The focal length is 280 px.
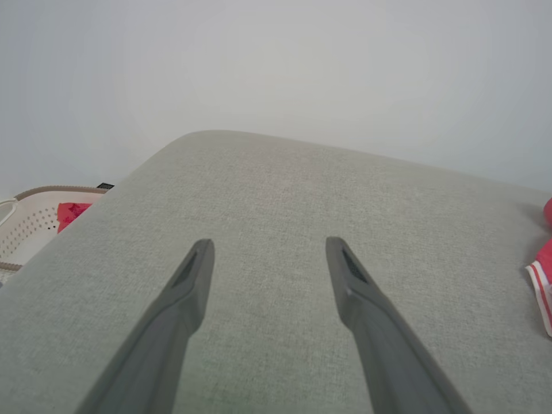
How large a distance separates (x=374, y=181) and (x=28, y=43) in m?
0.70

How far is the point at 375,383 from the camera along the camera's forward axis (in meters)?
0.06

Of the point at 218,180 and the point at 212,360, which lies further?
the point at 218,180

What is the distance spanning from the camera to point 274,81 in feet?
1.89

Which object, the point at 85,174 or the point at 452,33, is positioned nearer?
the point at 452,33

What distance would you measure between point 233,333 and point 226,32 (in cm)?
54.6

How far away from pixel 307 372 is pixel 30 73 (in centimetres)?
74.3

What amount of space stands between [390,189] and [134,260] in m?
0.28

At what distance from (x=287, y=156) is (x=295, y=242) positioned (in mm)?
162

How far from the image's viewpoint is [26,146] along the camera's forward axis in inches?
22.57

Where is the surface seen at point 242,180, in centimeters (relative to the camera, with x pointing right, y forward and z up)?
(-4.1, 34.2, 3.2)

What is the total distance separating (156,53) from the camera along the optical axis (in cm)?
57.7

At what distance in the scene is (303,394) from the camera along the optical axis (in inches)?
6.99

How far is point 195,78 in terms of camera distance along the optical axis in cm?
59.8

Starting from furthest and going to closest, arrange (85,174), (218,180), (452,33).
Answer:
(85,174), (452,33), (218,180)

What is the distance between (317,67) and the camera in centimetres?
54.7

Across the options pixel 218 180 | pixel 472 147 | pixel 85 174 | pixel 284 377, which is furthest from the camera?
pixel 85 174

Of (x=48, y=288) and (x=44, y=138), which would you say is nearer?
(x=48, y=288)

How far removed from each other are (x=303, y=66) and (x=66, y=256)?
0.50m

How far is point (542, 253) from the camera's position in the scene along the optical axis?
257mm

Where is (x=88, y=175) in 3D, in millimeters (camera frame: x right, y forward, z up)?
(-535, 786, 91)

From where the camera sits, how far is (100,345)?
18.9 centimetres

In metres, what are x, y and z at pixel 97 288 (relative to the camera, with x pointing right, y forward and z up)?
(-0.142, 0.222, -0.065)
